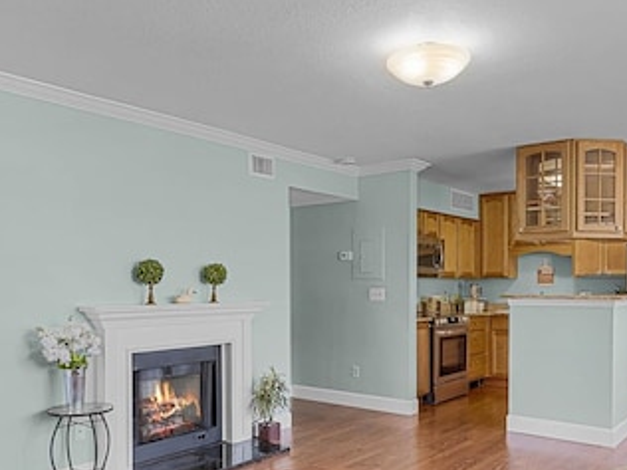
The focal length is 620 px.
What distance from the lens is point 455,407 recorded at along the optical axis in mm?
6292

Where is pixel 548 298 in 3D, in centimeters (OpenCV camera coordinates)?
(196, 54, 505)

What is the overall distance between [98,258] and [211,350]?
1.14 m

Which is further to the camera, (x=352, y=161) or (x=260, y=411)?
(x=352, y=161)

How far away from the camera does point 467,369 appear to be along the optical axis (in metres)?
7.08

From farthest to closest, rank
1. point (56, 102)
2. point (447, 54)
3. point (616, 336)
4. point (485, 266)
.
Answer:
point (485, 266) → point (616, 336) → point (56, 102) → point (447, 54)

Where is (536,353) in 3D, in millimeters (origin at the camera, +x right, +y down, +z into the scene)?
(1894, 1015, 5106)

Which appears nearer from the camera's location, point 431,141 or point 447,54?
point 447,54

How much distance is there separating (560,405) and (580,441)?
316 mm

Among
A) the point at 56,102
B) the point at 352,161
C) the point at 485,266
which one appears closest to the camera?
the point at 56,102

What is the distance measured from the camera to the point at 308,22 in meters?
2.91

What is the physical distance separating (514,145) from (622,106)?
1.24 metres

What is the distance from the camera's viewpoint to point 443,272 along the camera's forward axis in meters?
7.23

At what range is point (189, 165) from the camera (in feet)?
15.4

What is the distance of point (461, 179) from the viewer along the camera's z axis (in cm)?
701

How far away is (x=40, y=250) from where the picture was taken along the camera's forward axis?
12.4ft

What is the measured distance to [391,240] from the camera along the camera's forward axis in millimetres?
6099

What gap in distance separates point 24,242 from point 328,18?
2204 millimetres

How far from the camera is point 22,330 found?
3660 mm

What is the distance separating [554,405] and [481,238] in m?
3.27

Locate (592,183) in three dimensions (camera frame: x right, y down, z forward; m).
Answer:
(2.27, -0.41, 5.02)

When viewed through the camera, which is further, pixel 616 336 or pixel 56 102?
pixel 616 336

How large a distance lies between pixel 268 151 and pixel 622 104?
270 centimetres
